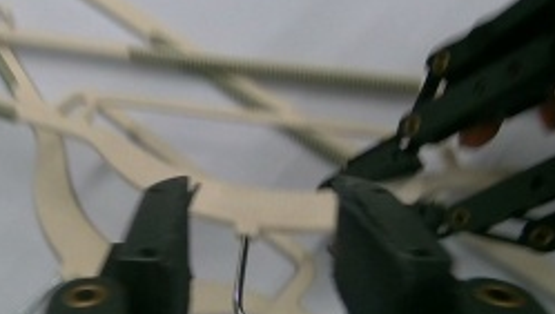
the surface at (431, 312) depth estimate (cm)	7.6
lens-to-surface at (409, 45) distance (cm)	28.7
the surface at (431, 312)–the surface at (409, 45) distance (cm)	23.3
